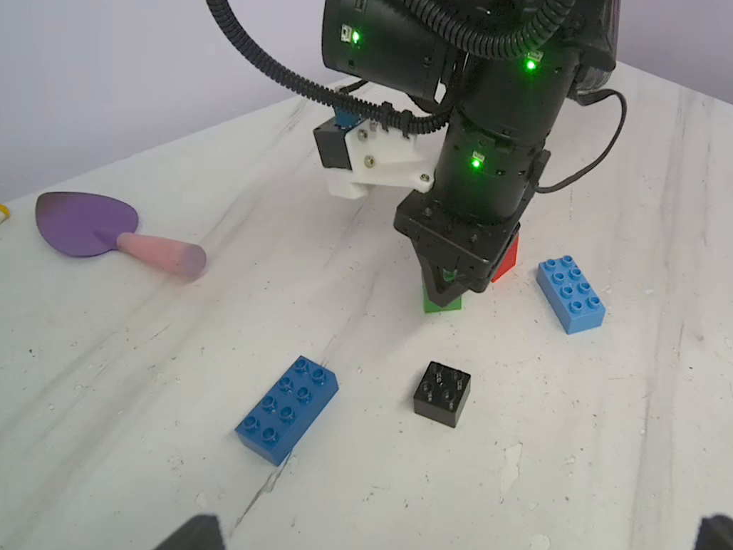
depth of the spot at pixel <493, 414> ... 33.7 centimetres.
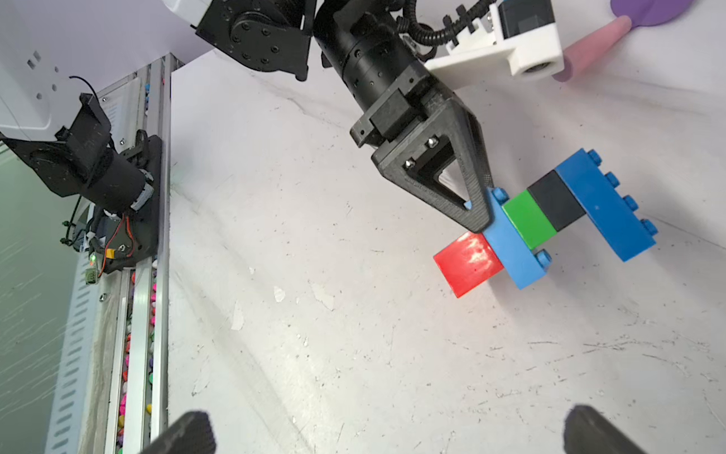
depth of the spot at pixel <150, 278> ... 45.1 centimetres.
